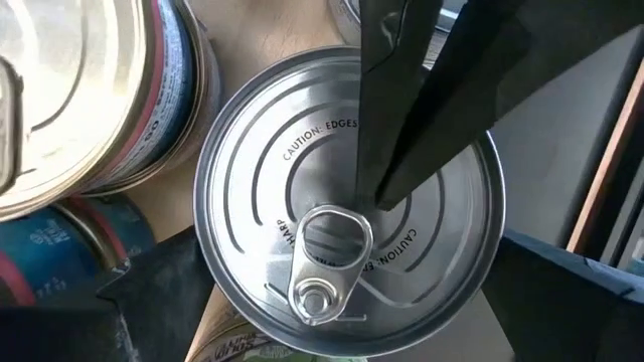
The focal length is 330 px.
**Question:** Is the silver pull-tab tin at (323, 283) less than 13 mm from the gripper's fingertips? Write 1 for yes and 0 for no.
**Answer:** 0

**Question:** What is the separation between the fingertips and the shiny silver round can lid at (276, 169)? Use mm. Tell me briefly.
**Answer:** Something like 36 mm.

